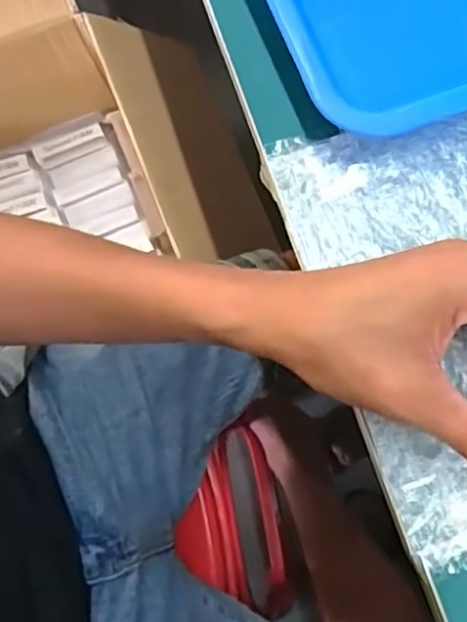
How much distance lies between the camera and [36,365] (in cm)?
51.5

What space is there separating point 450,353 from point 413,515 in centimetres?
7.9

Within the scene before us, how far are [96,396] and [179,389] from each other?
2.72 inches

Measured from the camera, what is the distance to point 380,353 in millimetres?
252

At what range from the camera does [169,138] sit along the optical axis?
0.85 meters

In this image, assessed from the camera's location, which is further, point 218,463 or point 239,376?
point 218,463

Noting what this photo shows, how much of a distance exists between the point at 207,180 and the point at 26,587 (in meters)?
0.60

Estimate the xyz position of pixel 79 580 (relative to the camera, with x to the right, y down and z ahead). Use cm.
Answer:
(-10.0, 18.1, 46.0)

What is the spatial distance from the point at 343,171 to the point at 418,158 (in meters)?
0.04

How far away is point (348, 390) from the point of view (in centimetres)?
26.2

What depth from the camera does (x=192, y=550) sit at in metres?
0.58

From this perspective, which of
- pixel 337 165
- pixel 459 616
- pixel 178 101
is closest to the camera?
pixel 459 616

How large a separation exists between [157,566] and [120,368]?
15.2cm

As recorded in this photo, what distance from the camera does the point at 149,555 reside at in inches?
19.71

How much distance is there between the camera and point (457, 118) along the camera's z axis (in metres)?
0.33

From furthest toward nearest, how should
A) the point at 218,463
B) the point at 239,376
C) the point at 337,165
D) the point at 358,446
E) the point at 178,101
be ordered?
1. the point at 358,446
2. the point at 178,101
3. the point at 218,463
4. the point at 239,376
5. the point at 337,165

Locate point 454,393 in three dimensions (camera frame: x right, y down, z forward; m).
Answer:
(0.092, 0.033, 0.251)

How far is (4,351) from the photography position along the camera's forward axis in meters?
0.54

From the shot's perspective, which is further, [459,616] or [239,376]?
[239,376]

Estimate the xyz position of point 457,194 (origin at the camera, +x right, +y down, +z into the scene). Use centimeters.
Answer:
(12.4, -6.4, 32.5)

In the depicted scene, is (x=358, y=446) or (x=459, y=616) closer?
(x=459, y=616)

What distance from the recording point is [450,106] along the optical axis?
304mm

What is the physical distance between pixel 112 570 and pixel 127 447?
0.280 feet
